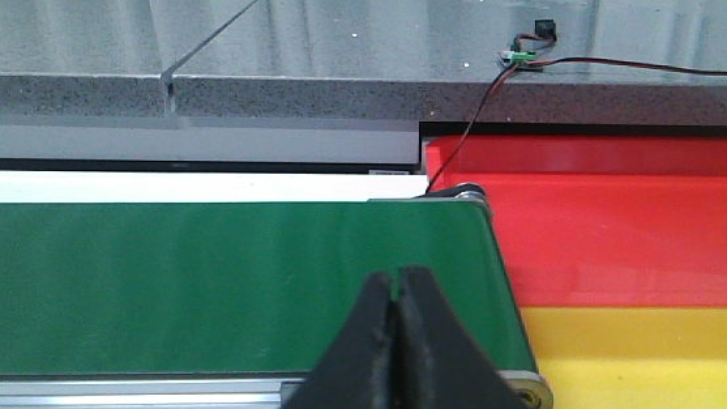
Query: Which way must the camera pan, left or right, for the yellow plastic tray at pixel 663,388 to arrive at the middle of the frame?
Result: Right.
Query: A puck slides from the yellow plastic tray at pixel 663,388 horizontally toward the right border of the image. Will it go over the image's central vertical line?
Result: No.
